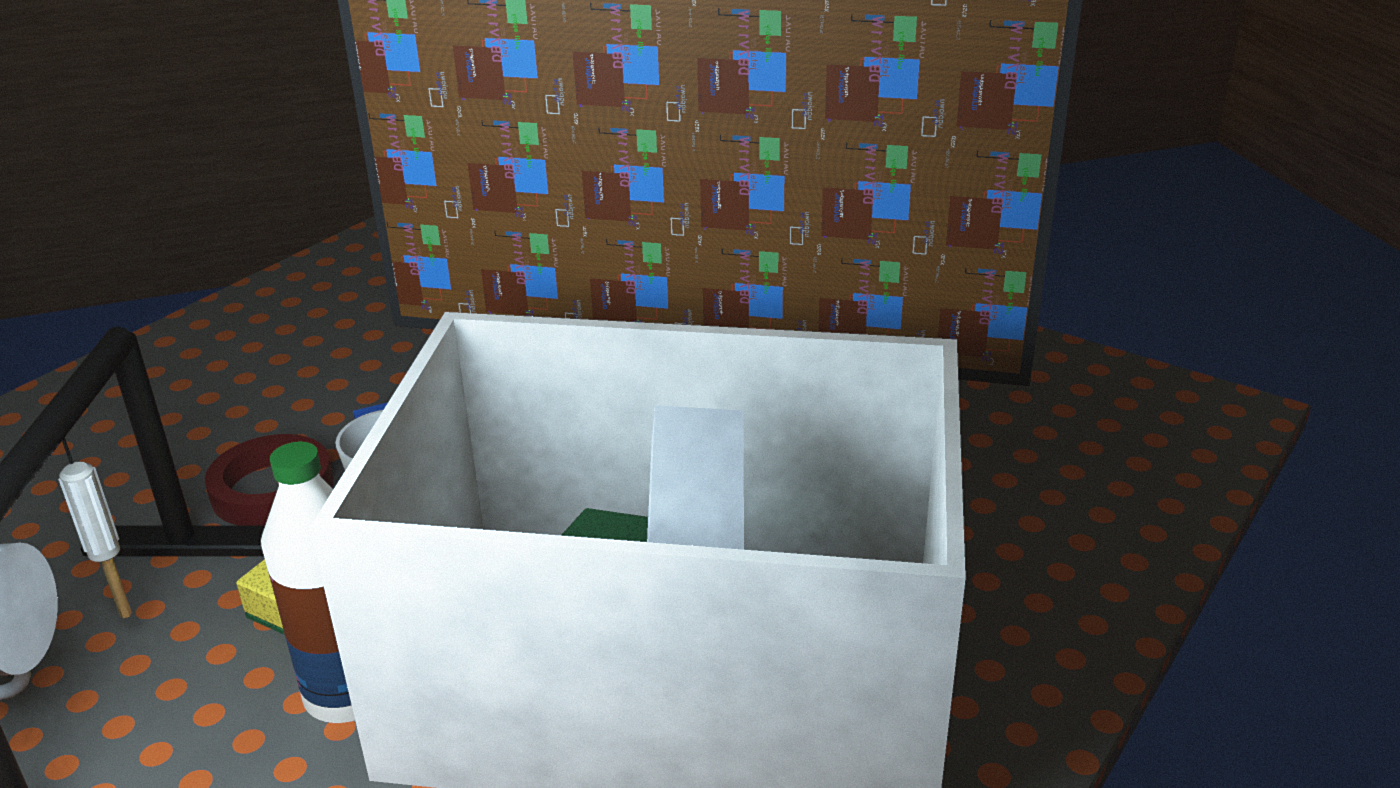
[request] How much more distant from the viewpoint is the spot at pixel [1184, 38] than the spot at pixel [390, 724] (metres)? Leave out the unit.
[reply] 2.952
[request] How much more distant from the viewpoint is the spot at pixel [1154, 375] than the spot at pixel [395, 127] (metres)? Leave out the unit.
[reply] 0.254
[request] How much more distant from the viewpoint is the spot at pixel [1187, 96] than the screwdriver at [94, 524] (metres)? Leave out the unit.
[reply] 2.984
[request] How much more distant from the viewpoint is the spot at pixel [1206, 323] than the monitor at [720, 162] (metres)? Leave out the unit.
[reply] 2.106
[request] I want to know how far the spot at pixel [603, 249] is from the camera. (in metres) Leave out the unit.
[reply] 1.063
